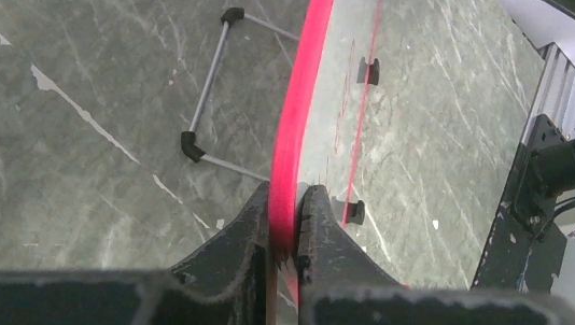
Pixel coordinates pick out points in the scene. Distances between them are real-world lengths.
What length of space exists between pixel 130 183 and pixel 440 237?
0.319m

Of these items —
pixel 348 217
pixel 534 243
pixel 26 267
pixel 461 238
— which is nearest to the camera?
pixel 26 267

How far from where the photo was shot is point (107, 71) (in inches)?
13.74

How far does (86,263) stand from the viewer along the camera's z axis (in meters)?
0.309

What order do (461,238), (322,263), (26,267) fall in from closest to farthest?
(322,263)
(26,267)
(461,238)

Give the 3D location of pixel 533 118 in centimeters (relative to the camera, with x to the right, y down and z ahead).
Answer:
(35.8, -6.3, 65.2)

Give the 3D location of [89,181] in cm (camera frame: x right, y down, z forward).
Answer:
(-13.3, 1.2, 32.3)

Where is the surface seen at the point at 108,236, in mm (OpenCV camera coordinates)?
(-119, 49, 320)

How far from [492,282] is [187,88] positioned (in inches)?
15.13

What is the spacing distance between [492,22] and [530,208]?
291 mm

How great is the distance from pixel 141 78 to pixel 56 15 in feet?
0.240

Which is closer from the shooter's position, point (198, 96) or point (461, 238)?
point (198, 96)

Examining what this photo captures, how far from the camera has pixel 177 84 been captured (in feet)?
1.233

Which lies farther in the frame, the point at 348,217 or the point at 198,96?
the point at 348,217

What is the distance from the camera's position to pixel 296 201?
111 mm

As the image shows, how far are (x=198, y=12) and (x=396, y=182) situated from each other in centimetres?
25.4

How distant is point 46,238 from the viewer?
301 mm

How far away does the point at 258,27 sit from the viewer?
1.426 feet

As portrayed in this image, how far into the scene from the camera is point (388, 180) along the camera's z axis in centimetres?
47.0

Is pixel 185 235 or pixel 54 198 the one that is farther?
pixel 185 235

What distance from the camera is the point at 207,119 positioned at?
381mm

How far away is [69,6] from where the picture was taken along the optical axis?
0.348 metres

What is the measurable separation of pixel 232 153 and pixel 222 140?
0.013 m
